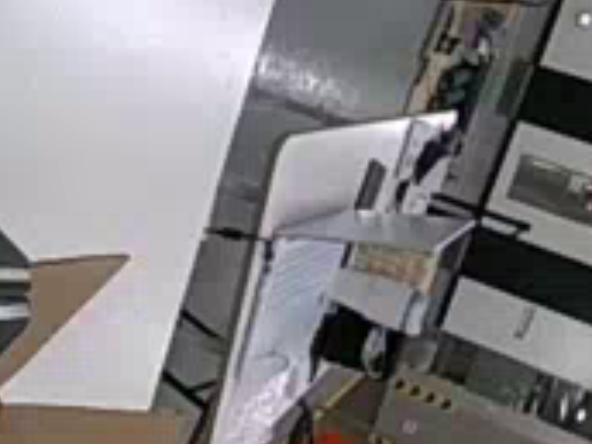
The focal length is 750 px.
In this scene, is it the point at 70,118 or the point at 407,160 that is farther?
the point at 407,160

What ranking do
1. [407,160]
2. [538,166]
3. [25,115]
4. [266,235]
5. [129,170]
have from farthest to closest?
[538,166]
[407,160]
[266,235]
[129,170]
[25,115]

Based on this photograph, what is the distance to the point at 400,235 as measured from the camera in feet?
3.709

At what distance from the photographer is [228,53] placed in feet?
1.806

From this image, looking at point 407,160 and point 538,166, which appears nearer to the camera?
point 407,160

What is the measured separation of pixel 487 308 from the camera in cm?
992.1

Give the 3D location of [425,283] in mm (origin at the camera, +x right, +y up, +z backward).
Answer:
(256, -124, -1464)

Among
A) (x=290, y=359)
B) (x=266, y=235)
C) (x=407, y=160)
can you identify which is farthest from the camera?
(x=407, y=160)

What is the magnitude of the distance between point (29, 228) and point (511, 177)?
386.82 inches

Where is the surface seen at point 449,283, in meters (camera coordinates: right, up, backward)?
(2.093, -0.854, -10.074)

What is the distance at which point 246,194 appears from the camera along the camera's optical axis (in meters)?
2.840

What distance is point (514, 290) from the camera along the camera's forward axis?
9814 millimetres

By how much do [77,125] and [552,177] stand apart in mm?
9818

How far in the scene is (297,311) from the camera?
1.292m

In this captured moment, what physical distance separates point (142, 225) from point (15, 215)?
12.5cm

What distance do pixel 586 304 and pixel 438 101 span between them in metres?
5.625

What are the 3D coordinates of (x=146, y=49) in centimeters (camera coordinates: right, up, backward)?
(-9.0, 10.3, -46.4)

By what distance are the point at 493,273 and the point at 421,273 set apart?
28.752ft

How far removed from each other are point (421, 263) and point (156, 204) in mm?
1025

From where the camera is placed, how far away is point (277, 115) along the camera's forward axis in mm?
2914

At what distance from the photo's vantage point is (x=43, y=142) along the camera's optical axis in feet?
1.350

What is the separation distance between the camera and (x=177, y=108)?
515 millimetres
